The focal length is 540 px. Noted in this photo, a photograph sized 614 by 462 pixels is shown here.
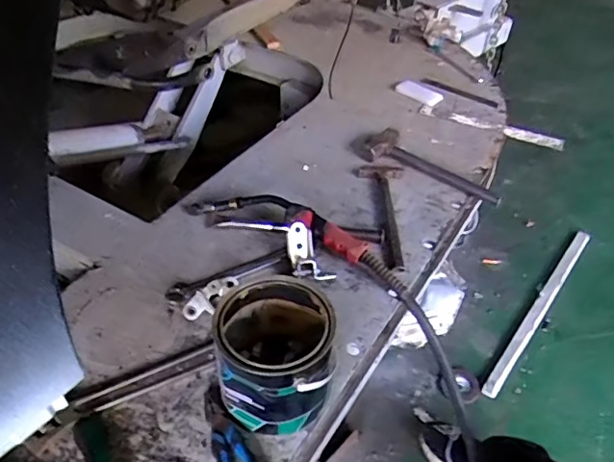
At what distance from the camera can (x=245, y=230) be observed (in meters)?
1.055

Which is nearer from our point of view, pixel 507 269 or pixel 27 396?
pixel 27 396

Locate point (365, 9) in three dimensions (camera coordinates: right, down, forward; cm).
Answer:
(19.2, -73.2, 179.7)

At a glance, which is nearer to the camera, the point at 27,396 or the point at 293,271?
the point at 27,396

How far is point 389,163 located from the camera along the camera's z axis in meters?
1.205

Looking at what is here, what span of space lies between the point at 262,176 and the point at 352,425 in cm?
62.9

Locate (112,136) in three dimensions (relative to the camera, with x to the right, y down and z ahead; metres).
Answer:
(-0.537, -0.261, 1.498)

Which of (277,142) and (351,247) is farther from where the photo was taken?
(277,142)

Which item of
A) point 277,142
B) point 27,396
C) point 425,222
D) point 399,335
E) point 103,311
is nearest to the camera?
point 27,396

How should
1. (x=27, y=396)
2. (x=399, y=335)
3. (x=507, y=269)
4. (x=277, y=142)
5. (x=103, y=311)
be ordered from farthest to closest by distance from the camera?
1. (x=507, y=269)
2. (x=399, y=335)
3. (x=277, y=142)
4. (x=103, y=311)
5. (x=27, y=396)

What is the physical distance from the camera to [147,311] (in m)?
0.897

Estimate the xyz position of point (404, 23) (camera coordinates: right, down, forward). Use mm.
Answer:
(318, -675, 1772)

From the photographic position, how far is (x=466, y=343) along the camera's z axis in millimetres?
1488

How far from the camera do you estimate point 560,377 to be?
142.9 centimetres

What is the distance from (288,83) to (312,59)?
0.620 ft

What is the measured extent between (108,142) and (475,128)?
3.176 feet

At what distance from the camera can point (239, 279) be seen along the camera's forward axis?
0.944 meters

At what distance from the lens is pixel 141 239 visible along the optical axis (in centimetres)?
103.9

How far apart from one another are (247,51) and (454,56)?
25.00 inches

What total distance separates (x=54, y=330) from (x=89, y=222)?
2.678 ft

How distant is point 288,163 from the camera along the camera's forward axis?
1.213 meters

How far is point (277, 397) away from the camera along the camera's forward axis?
2.217ft

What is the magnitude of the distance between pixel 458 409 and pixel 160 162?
3.907 ft
